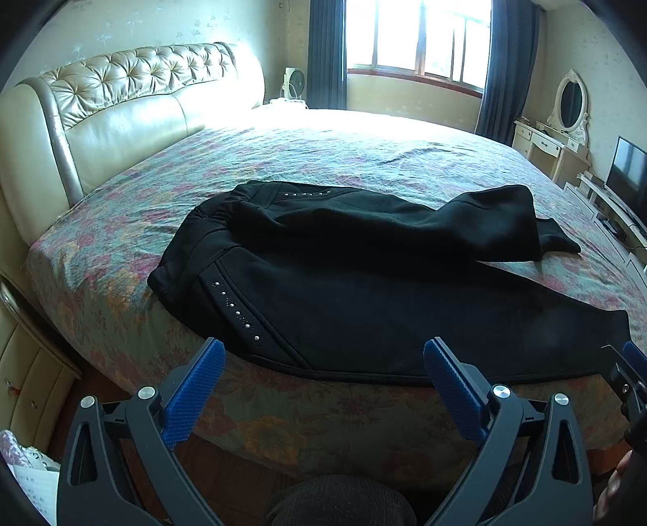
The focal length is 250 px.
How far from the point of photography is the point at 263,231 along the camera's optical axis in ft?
1.139

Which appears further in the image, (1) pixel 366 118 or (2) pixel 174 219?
(1) pixel 366 118

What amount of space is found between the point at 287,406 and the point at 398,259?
0.228 m

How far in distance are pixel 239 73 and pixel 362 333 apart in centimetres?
189.2

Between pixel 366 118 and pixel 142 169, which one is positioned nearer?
pixel 142 169

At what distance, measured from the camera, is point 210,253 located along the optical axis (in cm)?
28.8

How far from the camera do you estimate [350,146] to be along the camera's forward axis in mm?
733

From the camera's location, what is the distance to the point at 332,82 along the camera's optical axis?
253.8 cm

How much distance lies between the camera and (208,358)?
0.299 ft

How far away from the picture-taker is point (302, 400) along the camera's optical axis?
208 mm

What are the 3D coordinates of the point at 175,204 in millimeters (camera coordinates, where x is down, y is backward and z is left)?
(-142, -456, 329)

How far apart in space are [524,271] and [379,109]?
333.3 cm

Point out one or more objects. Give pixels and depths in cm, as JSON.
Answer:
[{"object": "floral bed", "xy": [121, 259], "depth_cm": 31.6}]

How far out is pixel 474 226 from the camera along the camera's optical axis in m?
0.337

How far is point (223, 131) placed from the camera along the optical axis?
38.85 inches

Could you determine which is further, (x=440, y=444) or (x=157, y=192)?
(x=157, y=192)

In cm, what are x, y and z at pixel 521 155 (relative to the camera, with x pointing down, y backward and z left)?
(-79.6, -116.9, -138.1)

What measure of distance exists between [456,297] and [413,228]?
4.40 inches
